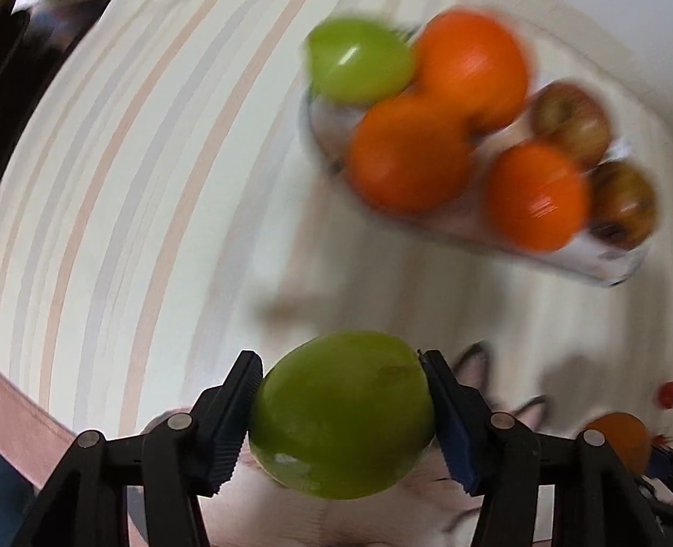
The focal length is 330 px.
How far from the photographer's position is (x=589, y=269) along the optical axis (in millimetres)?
202

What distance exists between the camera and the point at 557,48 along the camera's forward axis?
0.769ft

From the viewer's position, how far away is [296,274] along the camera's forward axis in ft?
0.623

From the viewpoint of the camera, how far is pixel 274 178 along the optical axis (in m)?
0.196

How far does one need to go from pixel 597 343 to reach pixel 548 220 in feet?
0.430

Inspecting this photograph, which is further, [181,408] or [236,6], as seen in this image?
[236,6]

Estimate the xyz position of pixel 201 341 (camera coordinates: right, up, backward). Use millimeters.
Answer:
(-80, -41, -182)

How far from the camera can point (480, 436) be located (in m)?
0.068

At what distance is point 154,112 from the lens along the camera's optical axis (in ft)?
0.649

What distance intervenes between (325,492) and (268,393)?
0.034m

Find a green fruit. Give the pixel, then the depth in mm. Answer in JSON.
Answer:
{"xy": [358, 60], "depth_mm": 141}

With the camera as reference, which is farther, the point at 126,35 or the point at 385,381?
the point at 126,35

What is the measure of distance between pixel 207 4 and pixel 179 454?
0.339 m

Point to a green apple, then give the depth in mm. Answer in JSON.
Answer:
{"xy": [342, 413], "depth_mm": 78}

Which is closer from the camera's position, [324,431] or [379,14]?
[324,431]

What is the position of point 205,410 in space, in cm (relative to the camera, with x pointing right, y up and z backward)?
(-3.6, -3.7, -7.9)

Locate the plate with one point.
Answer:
[601,268]

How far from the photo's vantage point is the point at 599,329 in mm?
198

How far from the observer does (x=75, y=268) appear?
0.592 ft

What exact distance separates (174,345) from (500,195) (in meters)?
0.204
